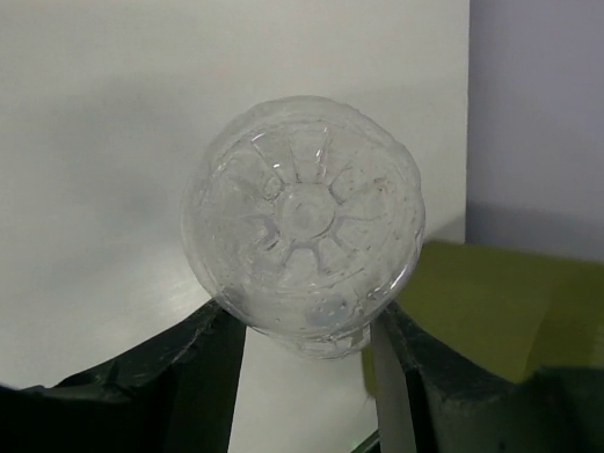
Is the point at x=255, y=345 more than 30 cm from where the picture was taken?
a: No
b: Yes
b
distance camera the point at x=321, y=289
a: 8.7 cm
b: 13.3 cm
b
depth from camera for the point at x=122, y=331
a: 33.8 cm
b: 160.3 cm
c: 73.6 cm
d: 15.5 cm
a
